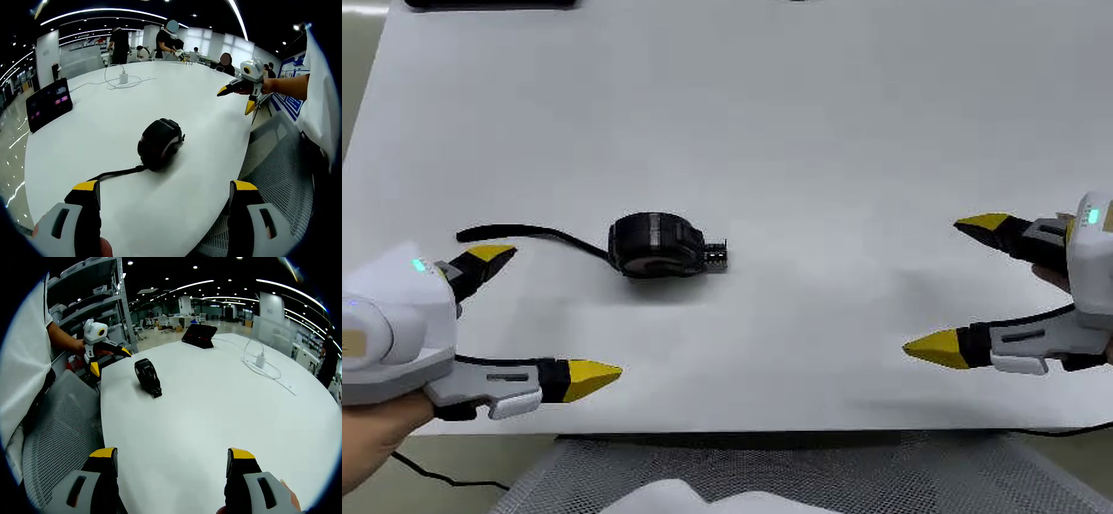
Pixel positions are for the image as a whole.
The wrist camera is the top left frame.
(1) nearer the camera? point (226, 48) or point (163, 153)
Solution: point (163, 153)
(2) Say which is nearer to the lens: point (165, 51) or point (204, 205).
Solution: point (204, 205)
(3) delta depth point (176, 144) vs point (147, 129) in centimeters? A rough figure will do.
Solution: 4
(4) From where this photo was taken, how far away is the tape measure at (160, 143) in centimeters? A rough figure will do.
Solution: 16
(5) So how far is point (165, 51) from the tape measure at (160, 143) in centimeters? A rough figure will do.
Solution: 165
(6) Compute the depth of point (173, 71) in camera coordinates. Give it in centimeters. A rough figure will do.
Solution: 86
(7) How much distance lies between point (204, 205) and point (176, 144), point to point in centimeters? A rough figure will do.
Solution: 13
(8) Determine the distance from point (173, 71) to point (226, 48). Give it in centimeters. A rough figure will do.
Solution: 488
